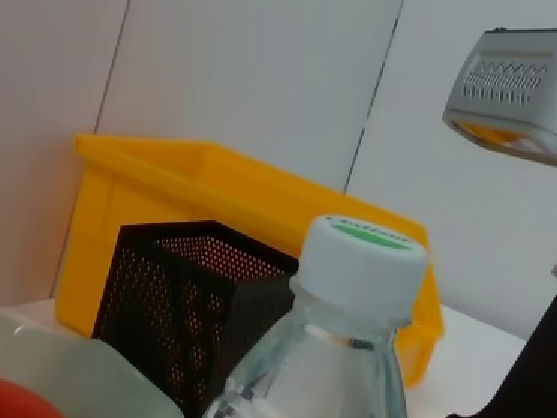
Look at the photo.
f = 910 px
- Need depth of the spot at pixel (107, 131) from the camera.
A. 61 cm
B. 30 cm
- A
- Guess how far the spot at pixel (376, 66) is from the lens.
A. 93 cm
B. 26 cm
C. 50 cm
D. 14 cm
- A
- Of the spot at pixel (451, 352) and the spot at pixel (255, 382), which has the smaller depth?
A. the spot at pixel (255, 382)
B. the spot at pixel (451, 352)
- A
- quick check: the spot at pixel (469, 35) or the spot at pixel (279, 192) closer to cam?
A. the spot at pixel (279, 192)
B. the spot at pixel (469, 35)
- A
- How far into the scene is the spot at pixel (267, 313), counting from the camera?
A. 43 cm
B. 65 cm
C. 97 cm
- A
